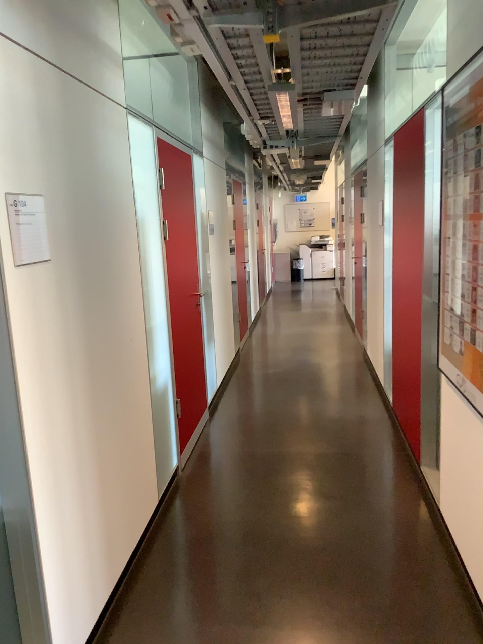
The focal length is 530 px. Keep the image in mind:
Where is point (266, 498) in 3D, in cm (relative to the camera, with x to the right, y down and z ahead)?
(15, 106, 309)

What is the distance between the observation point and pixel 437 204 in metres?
2.33

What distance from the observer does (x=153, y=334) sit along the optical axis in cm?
295

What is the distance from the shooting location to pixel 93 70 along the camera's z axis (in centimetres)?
222

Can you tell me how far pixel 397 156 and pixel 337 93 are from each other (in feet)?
2.09

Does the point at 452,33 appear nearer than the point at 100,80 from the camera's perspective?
Yes

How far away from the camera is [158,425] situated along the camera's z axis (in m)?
3.01

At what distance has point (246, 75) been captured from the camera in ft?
9.00

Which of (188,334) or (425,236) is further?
(188,334)

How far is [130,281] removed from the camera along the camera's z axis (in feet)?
8.63

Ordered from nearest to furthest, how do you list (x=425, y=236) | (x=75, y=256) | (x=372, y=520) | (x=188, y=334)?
(x=75, y=256), (x=425, y=236), (x=372, y=520), (x=188, y=334)

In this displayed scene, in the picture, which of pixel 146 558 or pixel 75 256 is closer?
pixel 75 256

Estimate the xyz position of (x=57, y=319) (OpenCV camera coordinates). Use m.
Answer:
(-0.62, 0.02, 1.83)

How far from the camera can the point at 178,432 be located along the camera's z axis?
3.52 m

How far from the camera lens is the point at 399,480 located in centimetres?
323

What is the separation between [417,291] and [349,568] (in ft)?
5.40

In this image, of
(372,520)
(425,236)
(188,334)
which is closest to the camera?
(425,236)

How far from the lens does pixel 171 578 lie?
243 cm

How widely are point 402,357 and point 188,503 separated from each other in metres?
1.71

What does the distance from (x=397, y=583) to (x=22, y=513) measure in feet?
5.30

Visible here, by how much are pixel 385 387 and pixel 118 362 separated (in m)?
2.72

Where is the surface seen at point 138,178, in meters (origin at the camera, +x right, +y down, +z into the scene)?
(-0.53, -0.71, 2.78)

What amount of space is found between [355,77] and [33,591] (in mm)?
2711
